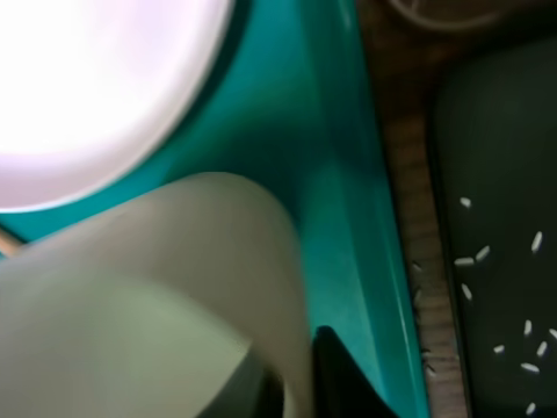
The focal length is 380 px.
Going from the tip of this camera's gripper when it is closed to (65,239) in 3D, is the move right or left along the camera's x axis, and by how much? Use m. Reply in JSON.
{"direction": "left", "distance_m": 0.088}

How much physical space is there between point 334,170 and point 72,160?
0.093m

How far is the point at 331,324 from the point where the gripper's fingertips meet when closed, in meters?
0.064

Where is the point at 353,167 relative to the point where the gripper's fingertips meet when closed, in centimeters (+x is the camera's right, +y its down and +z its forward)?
(2.1, -4.9, 3.4)

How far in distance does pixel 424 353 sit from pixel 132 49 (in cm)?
15.7

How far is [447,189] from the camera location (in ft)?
0.416

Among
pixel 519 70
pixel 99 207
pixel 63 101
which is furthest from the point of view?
pixel 99 207

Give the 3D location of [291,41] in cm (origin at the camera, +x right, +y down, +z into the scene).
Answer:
(0.4, -5.4, 12.1)

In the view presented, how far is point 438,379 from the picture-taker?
155 millimetres

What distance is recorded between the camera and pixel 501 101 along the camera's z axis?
114 millimetres

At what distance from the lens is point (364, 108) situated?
0.120 m

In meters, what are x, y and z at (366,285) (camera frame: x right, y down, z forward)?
(0.034, 0.030, 0.146)

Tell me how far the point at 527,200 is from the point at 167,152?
5.05 inches

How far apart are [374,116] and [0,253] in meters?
0.166

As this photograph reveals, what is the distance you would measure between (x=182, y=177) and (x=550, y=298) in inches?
5.70

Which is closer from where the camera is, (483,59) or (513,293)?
(483,59)

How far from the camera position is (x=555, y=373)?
0.144 meters

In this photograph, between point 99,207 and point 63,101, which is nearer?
point 63,101

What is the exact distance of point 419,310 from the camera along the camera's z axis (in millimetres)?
146

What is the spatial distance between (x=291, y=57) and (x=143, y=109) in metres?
0.052

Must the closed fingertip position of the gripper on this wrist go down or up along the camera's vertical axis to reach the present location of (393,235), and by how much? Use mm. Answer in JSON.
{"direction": "up", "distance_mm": 25}

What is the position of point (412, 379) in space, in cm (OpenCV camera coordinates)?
(5.5, 7.0, 15.2)

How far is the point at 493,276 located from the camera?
0.135m

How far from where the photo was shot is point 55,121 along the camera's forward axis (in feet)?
0.450

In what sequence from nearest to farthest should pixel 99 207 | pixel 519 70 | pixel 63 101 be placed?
pixel 519 70 → pixel 63 101 → pixel 99 207

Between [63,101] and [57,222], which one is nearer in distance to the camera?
[63,101]

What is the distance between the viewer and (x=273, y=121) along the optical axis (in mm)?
131
